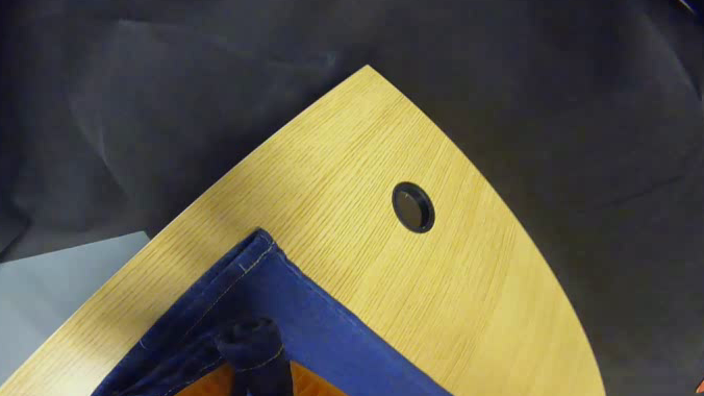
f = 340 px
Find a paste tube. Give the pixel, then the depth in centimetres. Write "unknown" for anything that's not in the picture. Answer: unknown
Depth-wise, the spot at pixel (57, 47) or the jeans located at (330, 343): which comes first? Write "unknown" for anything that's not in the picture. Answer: jeans located at (330, 343)
